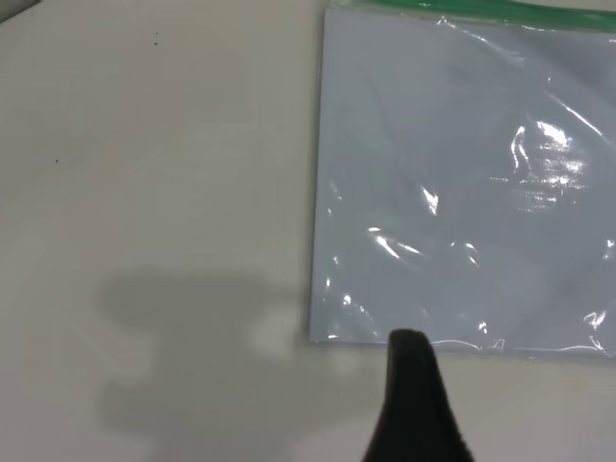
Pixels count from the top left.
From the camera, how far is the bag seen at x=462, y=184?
15.2 inches

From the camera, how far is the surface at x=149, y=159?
14.2 inches

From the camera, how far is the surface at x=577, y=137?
15.7 inches

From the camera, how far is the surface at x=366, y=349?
4.5 inches

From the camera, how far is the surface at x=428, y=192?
15.0 inches

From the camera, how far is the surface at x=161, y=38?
14.6 inches

